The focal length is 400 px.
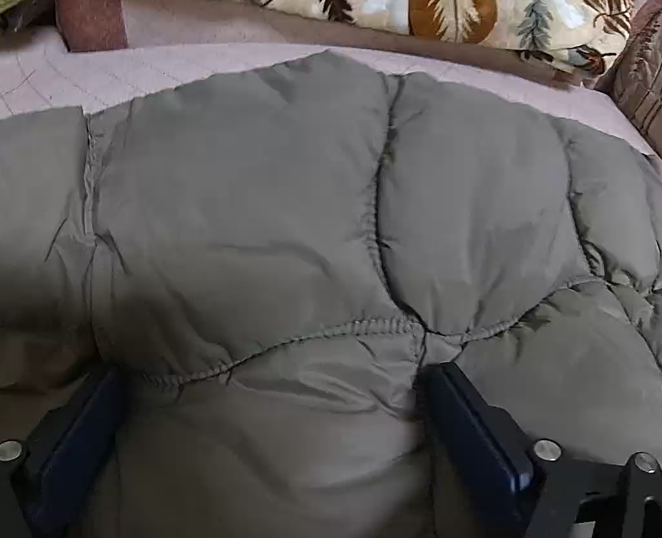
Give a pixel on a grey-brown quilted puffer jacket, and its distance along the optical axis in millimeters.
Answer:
(254,239), 107 millimeters

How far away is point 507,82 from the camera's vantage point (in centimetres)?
44.0

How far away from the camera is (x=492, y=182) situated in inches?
4.89

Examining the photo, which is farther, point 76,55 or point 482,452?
point 76,55

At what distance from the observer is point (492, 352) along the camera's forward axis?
11.5 cm

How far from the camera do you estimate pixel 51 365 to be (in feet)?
0.306

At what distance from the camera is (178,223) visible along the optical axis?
0.349ft

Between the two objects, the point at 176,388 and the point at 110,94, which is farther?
the point at 110,94

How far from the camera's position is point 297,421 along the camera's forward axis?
3.70 inches

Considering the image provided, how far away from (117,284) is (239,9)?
0.388m

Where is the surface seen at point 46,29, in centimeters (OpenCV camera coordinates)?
(-34.7, -30.5, 33.5)

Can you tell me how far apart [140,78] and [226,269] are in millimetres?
322

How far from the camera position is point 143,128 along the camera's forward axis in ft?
0.393

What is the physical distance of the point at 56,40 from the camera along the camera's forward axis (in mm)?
333

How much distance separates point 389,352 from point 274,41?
0.412m

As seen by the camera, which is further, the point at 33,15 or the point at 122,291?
the point at 33,15

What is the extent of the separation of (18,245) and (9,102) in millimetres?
301

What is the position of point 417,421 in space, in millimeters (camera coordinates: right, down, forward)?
(25, 41, 102)
